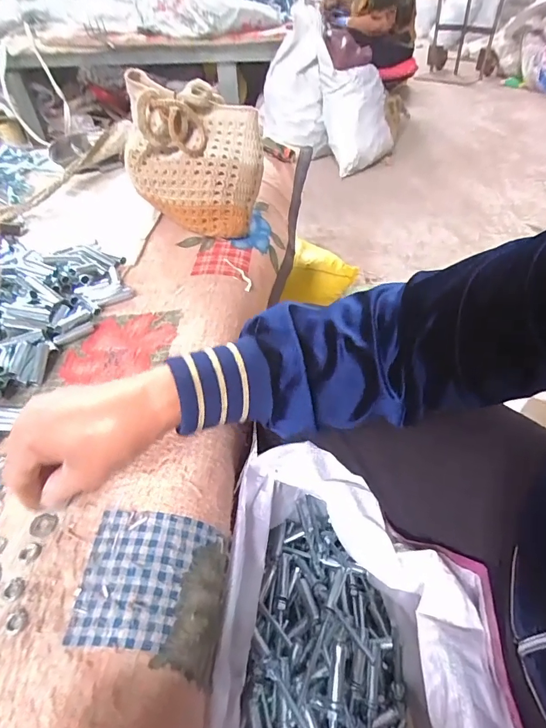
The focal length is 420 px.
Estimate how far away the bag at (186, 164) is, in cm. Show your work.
Opposite edges: (197, 79), (198, 235)
Actual span ≈ 21.1 cm
Span in pixels = √((198 - 197)² + (235 - 79)²) = 156 px
Depth = focal length · actual span / span in pixels = 420 · 21.1 / 156 = 56.8 cm
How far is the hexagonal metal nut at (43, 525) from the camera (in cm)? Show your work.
Opposite edges: (30, 525), (56, 525)
Actual span ≈ 2.0 cm
Span in pixels = 56 - 30 = 26 px
Depth = focal length · actual span / span in pixels = 420 · 2.0 / 26 = 32.3 cm
